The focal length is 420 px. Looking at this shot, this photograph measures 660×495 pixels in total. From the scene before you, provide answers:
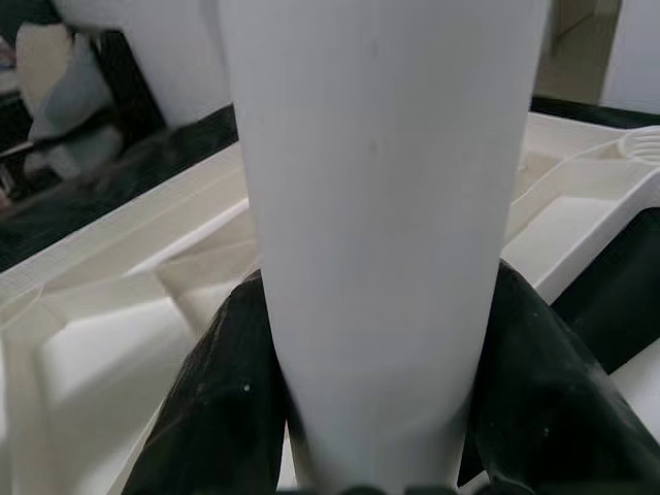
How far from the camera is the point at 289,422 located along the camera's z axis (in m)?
0.069

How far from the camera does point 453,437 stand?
0.067 meters

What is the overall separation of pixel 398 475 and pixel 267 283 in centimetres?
3.7

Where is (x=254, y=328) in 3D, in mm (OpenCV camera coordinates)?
(-12, 13, 63)

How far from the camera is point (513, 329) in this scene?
2.40 inches

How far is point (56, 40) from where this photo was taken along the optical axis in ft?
2.764

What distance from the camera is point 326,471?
68mm

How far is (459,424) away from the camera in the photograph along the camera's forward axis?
0.067 metres

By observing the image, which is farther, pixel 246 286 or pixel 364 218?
pixel 246 286

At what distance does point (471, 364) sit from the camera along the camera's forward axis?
0.061m

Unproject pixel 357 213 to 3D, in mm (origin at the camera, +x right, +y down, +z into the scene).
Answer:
(3, -3, 51)

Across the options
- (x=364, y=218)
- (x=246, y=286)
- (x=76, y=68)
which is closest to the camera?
(x=364, y=218)

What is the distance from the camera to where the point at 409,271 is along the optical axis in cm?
5.2

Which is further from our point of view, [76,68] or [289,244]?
[76,68]
